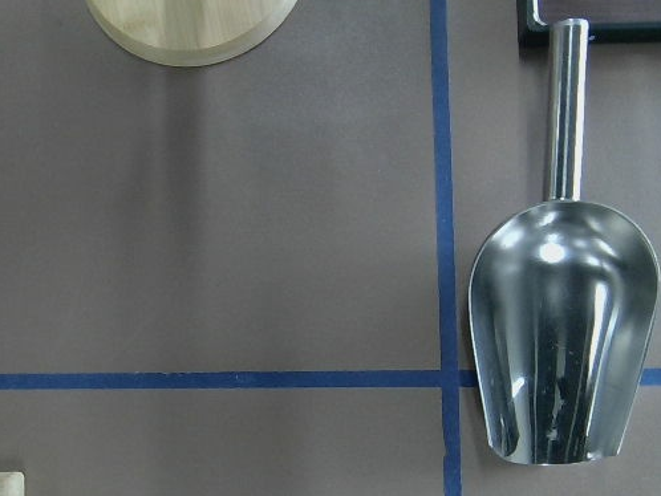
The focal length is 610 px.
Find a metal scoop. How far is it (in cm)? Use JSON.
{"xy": [564, 334], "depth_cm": 32.8}
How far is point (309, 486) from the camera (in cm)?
36.5
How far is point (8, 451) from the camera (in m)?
0.38
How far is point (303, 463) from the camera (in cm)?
36.6
